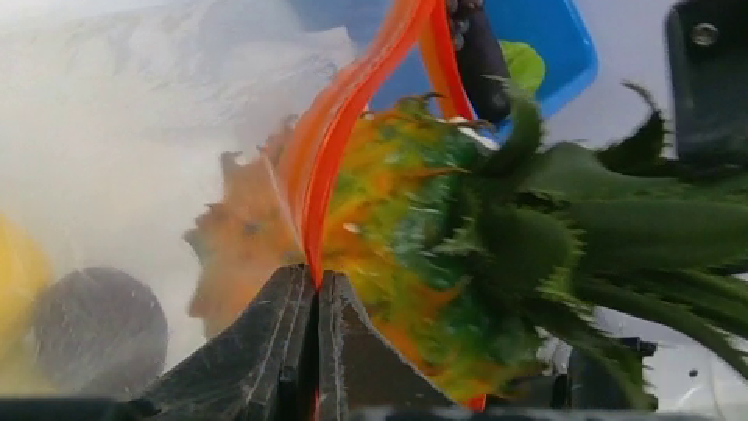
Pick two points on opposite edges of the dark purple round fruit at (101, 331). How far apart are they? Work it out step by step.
Physical size ≈ 7.0 cm
Edge pixels: (32, 323), (167, 339)
Apparent size = √((167 - 32)² + (339 - 323)²) = 136 px
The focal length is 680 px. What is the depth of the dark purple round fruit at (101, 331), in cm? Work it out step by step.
Distance = focal length · physical size / apparent size = 680 · 7.0 / 136 = 35.0 cm
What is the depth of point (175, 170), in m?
0.38
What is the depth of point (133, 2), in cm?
48.3
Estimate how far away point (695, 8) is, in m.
0.19
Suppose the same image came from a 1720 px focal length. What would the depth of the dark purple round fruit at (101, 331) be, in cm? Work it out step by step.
Distance = focal length · physical size / apparent size = 1720 · 7.0 / 136 = 88.5 cm
